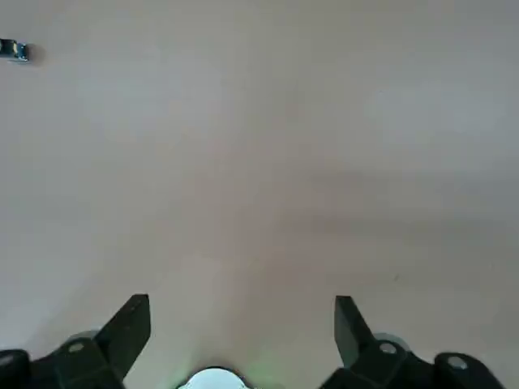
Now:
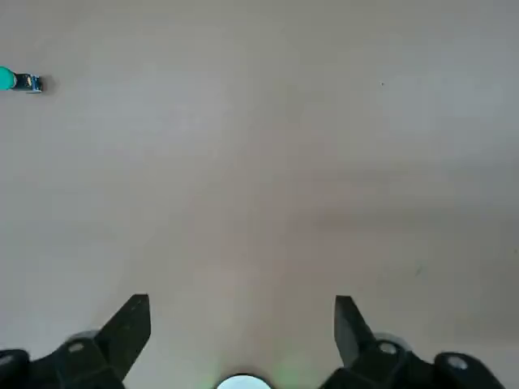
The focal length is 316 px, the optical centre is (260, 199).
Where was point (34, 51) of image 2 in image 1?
[22, 16]
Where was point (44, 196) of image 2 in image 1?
[22, 172]
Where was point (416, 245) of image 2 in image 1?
[397, 252]
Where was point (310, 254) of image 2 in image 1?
[293, 253]
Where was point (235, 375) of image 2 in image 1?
[208, 368]
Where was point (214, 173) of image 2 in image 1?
[205, 164]
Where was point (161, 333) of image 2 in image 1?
hidden
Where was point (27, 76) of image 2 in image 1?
[13, 43]
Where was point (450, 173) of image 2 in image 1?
[436, 185]
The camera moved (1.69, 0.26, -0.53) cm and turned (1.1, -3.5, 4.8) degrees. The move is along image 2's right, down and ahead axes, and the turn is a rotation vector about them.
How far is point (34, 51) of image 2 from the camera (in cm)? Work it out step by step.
In image 1: (22, 16)
Lens distortion: small
Without the rotation = (22, 16) rotated by (-1.1, 3.5, -4.8) degrees = (40, 50)
Disparity in x = 40 − 34 = 6 px, too small to triangulate
Depth by eye ≈ 60.3 cm
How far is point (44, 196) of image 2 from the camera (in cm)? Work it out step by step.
In image 1: (22, 172)
Lens distortion: small
Without the rotation = (22, 172) rotated by (-1.1, 3.5, -4.8) degrees = (50, 197)
Disparity in x = 50 − 44 = 6 px, too small to triangulate
Depth by eye ≈ 65.9 cm
